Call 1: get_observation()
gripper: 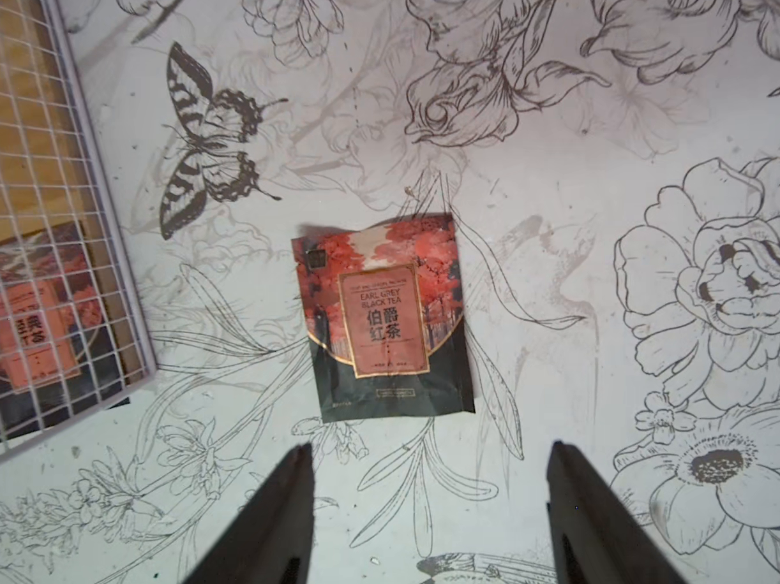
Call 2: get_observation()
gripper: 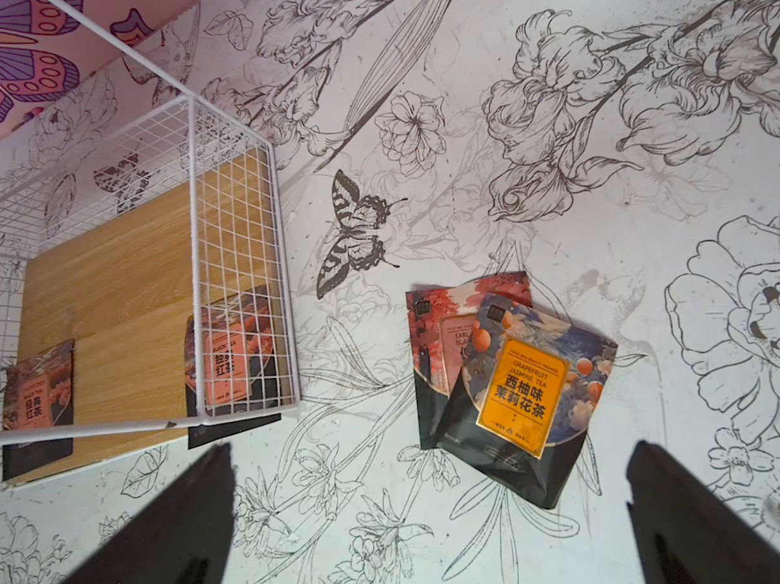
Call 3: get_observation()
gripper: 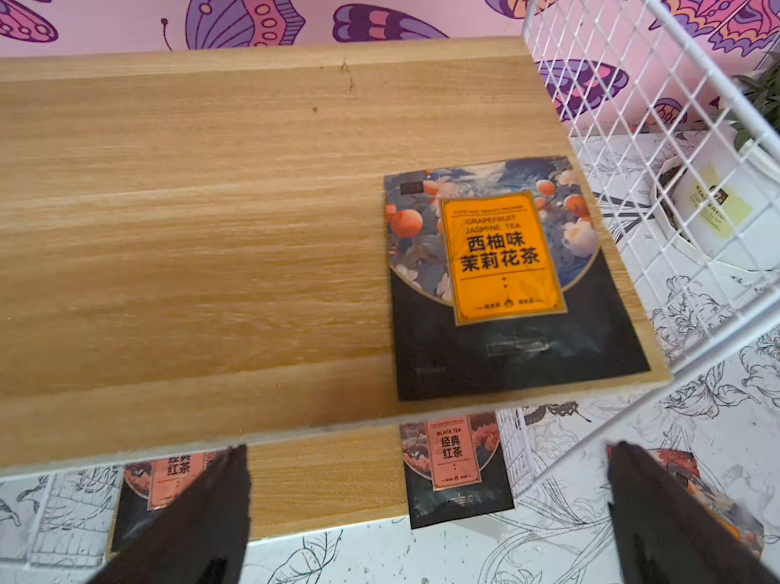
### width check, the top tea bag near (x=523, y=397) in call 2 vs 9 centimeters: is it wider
No.

